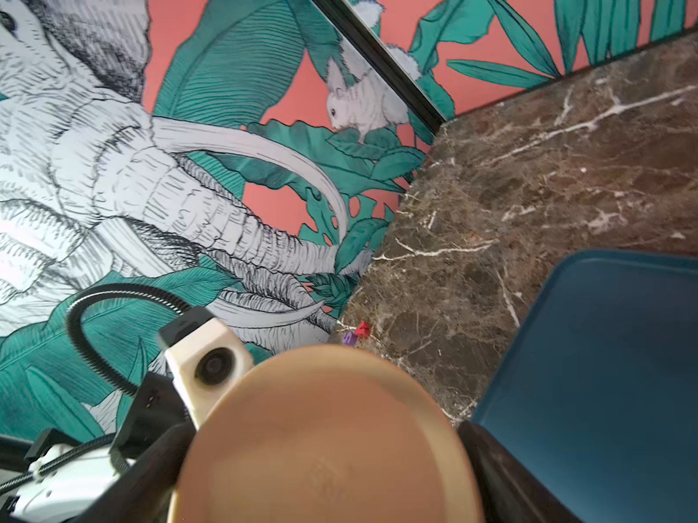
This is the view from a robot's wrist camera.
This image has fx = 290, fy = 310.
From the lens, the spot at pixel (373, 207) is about 74.4 cm away.
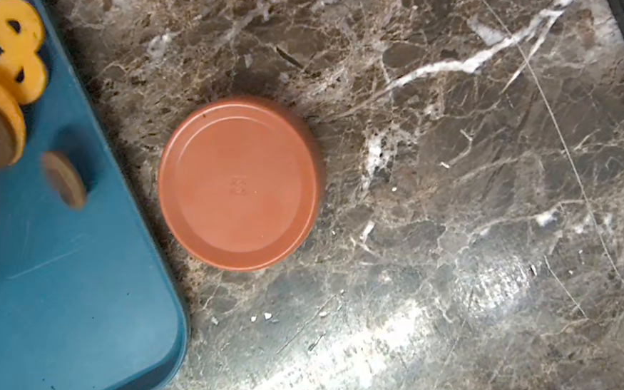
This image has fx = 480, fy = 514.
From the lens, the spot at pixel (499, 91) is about 23.7 cm away.
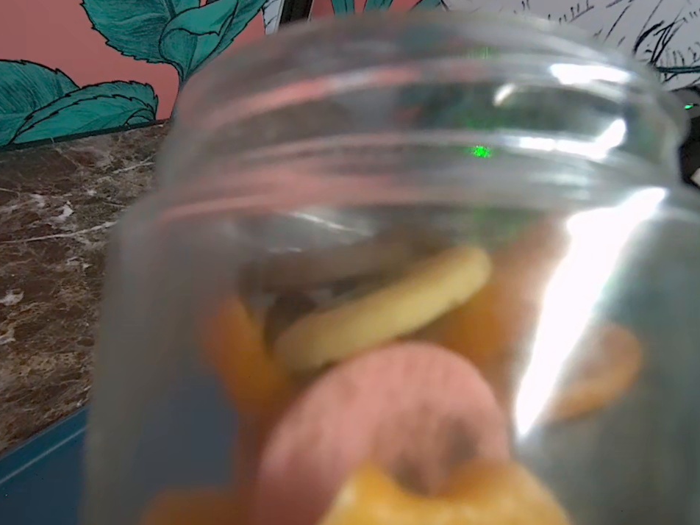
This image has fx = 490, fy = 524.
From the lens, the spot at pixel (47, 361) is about 37.3 cm away.
